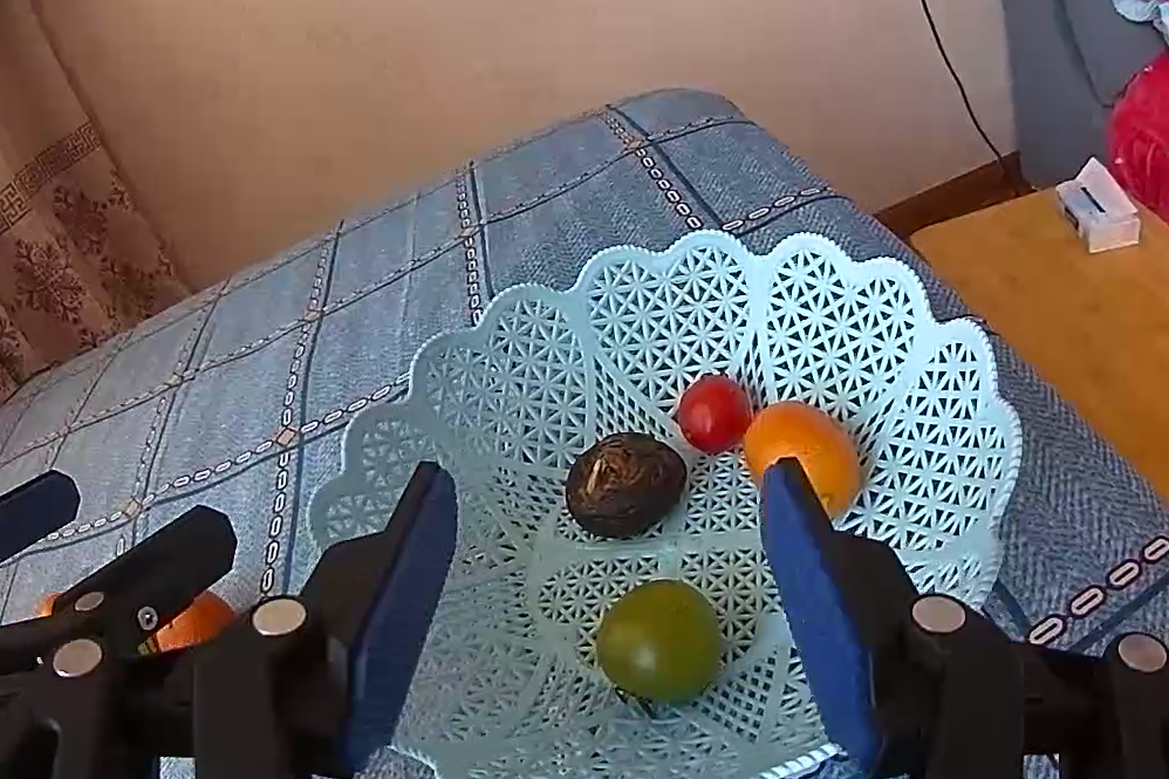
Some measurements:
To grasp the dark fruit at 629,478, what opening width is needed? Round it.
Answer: 0.04 m
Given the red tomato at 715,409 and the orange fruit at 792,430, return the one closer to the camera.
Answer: the orange fruit
